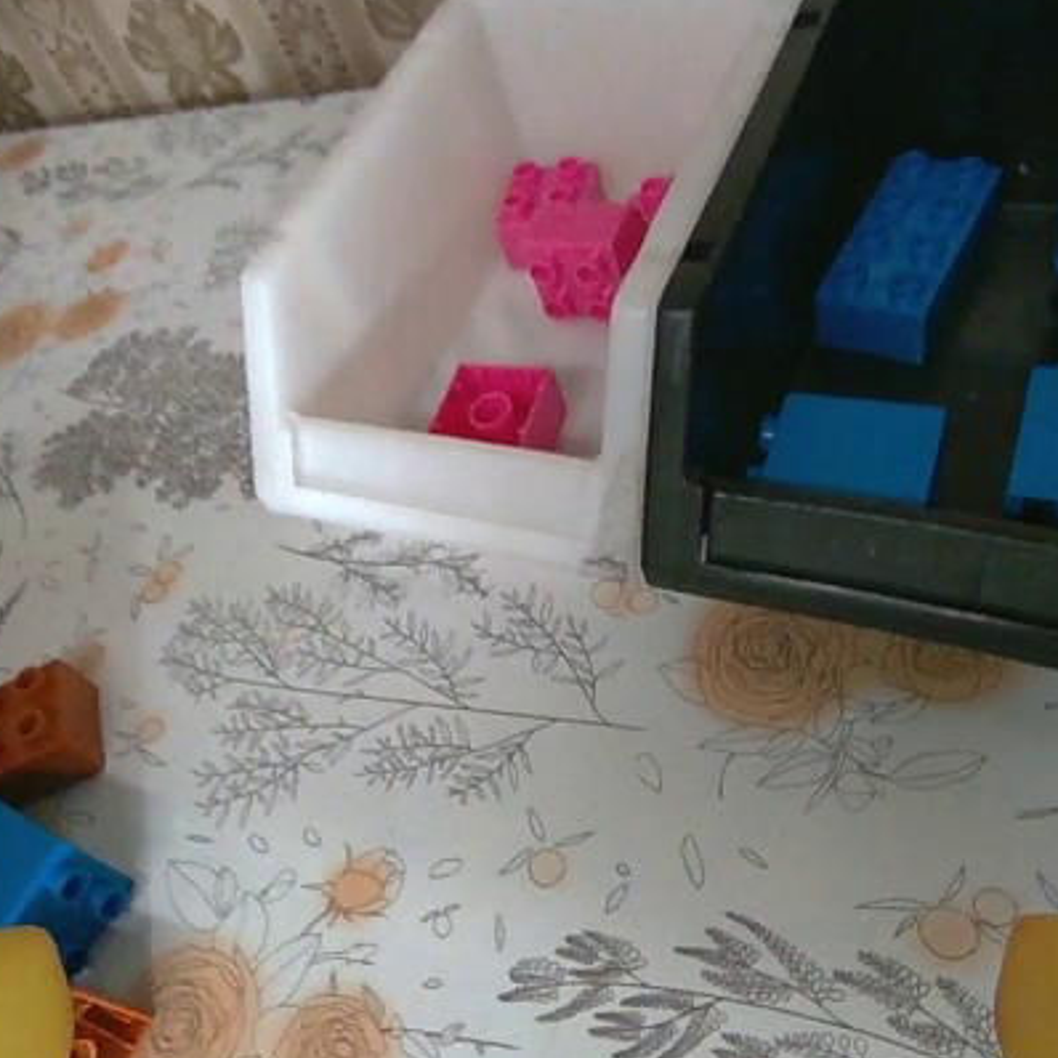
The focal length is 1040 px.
Query: Which is further into the scene, the blue brick seen at (889, 288) or the adjoining white rectangular plastic tray seen at (634, 70)?
A) the blue brick
B) the adjoining white rectangular plastic tray
Result: B
Query: Do you know how wide the blue brick seen at (889, 288) is?
A) 147 mm
B) 69 mm
C) 315 mm
D) 32 mm
Result: D
